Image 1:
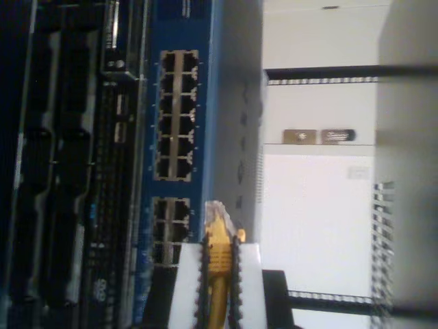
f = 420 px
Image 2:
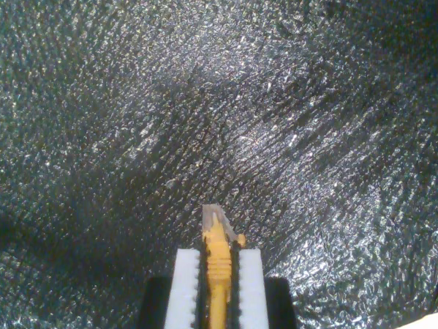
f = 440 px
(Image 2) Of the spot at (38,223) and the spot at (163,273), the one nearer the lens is the spot at (163,273).
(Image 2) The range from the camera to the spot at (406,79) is 1.1 ft.
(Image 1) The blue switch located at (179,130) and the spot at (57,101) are 0.3 ft apart.
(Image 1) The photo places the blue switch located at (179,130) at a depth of 0.9 ft.
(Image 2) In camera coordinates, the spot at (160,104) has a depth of 1.1 ft.
